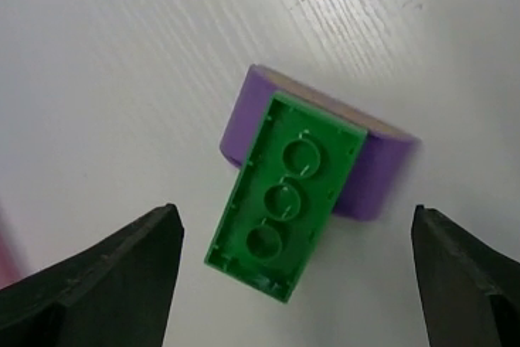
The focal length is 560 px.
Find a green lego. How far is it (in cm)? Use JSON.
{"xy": [303, 155], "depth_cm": 17.4}
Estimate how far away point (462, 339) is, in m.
0.104
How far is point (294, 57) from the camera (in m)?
0.197
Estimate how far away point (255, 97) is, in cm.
18.4
